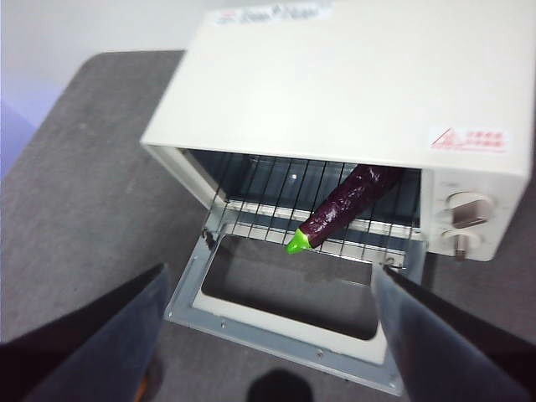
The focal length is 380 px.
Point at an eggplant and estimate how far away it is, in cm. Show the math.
Location: (345, 205)
Edges: (331, 193), (353, 219)
Size in the image = √((353 − 331)² + (219 − 193)²) = 34 px
True size ≈ 3.7 cm
Distance from the camera = focal length × true size / size in the image = 380 × 3.7 / 34 = 41.4 cm
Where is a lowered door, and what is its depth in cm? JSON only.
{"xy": [280, 322], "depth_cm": 43.1}
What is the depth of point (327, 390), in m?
0.42
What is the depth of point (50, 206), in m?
0.70
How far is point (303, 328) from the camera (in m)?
0.42
